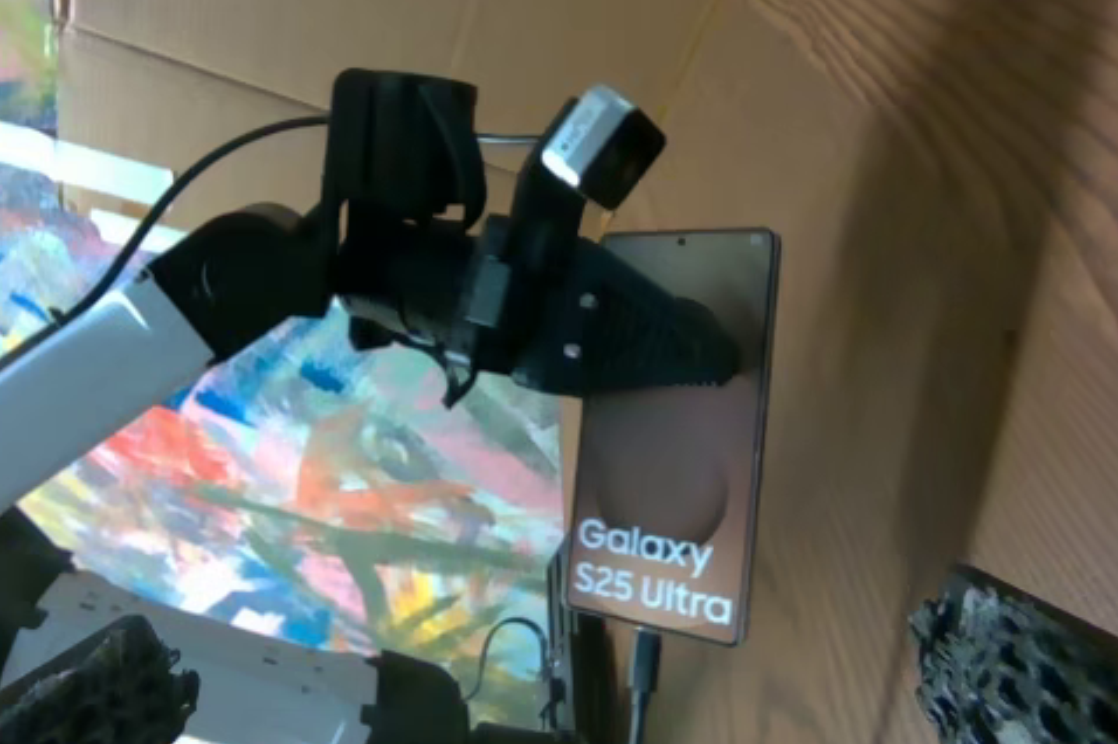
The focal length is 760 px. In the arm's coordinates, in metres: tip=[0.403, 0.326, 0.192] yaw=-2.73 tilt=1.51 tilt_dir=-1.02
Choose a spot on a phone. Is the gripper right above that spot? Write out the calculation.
Phone: at (674, 438)
Spot straight below the gripper: right of the picture
Gap right in the picture ≈ -0.075 m
Gap up in the picture ≈ 0.179 m
Picture right, in the arm's axes = (cos(yaw), sin(yaw)) = (cos(-2.73), sin(-2.73)) = (-0.916, -0.400)
Picture up, in the arm's axes = (-sin(yaw), cos(yaw)) = (0.400, -0.916)
Move = gap right * picture right + gap up * picture up = -0.075 * (-0.916, -0.400) + 0.179 * (0.400, -0.916) = (0.140, -0.134) m
New position = tip + move = (0.403, 0.326) + (0.140, -0.134) = (0.543, 0.192) m
Length of the move = sqrt(0.140^2 + (-0.134)^2) = 0.194 m
Lined up (within 0.02 m)? 0.194 >= 0.02, so no
